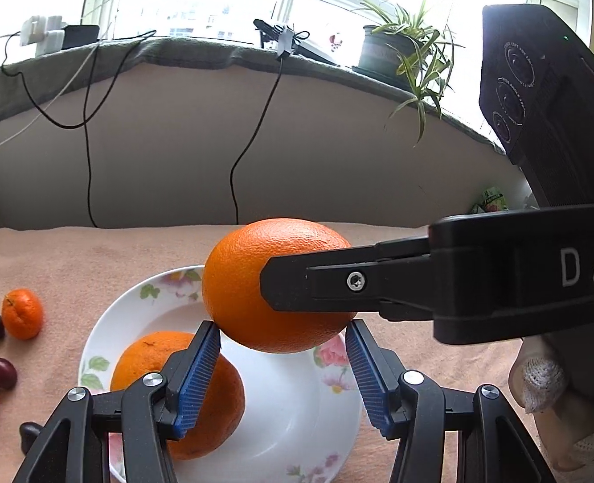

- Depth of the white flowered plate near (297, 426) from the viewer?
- 14.7 cm
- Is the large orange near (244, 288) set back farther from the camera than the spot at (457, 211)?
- nope
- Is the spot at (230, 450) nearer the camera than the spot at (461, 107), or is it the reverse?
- the spot at (230, 450)
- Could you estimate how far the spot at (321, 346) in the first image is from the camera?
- 18.6 cm
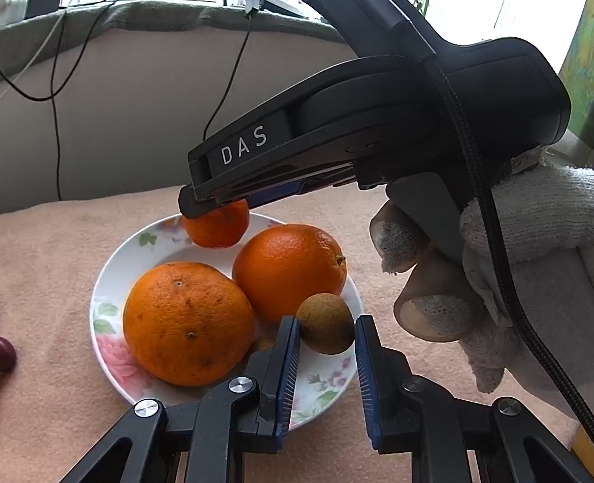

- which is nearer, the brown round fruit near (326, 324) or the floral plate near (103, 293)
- the brown round fruit
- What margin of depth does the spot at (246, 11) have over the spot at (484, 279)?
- 25.0 cm
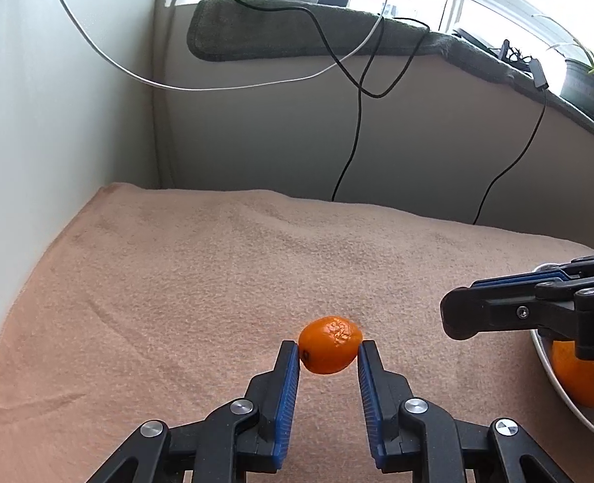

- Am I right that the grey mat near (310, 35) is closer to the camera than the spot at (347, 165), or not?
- yep
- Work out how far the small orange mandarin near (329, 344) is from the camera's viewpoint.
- 11.2 cm
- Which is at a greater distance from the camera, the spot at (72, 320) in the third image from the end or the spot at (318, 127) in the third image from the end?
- the spot at (318, 127) in the third image from the end
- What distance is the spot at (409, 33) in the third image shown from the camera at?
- 28.4 cm
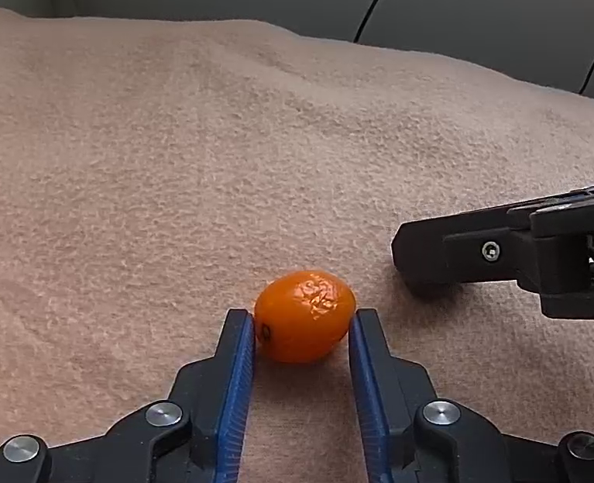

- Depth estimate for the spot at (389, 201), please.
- 17.0 cm
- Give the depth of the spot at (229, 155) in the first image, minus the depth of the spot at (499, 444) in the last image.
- 30.7 cm
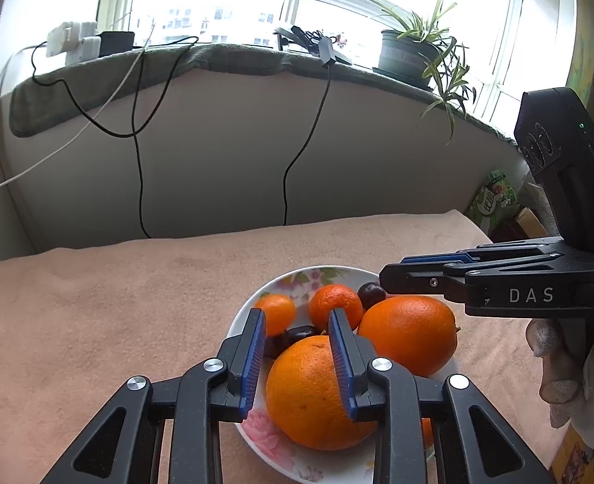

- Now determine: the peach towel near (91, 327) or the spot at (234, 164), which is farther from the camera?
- the spot at (234, 164)
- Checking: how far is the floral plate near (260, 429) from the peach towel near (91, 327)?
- 16.0 cm
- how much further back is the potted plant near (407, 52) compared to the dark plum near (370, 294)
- 18.7 cm
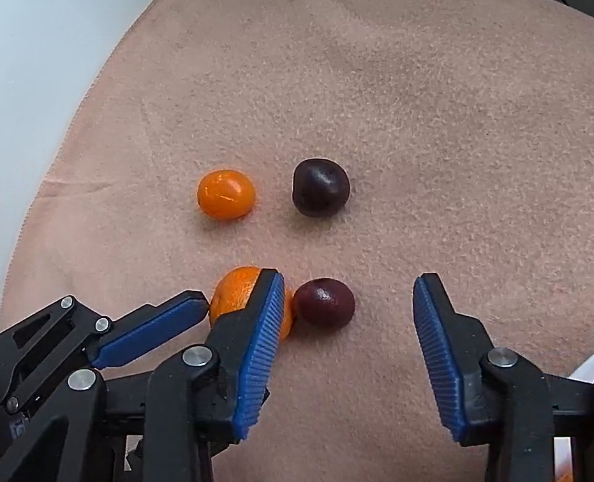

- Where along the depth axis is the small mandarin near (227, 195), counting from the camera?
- 17.9 cm
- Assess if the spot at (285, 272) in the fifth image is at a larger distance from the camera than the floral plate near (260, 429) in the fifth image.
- yep
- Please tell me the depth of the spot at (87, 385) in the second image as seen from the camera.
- 15.0 cm
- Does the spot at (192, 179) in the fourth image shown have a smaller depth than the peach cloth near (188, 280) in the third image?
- yep
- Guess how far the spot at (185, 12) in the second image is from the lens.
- 30.7 cm
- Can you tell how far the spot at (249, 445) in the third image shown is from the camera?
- 6.5 cm
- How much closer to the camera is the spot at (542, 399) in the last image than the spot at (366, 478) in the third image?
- 4.4 cm
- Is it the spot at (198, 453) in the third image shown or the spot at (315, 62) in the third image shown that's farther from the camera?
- the spot at (315, 62) in the third image shown
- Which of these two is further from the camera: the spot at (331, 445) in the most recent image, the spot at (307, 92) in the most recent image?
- the spot at (307, 92) in the most recent image
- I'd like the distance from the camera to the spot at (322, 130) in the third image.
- 36.6 cm
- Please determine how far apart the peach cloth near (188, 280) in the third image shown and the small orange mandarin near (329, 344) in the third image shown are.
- 11.5 cm
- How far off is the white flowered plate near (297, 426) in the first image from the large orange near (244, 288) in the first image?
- 11.2 cm
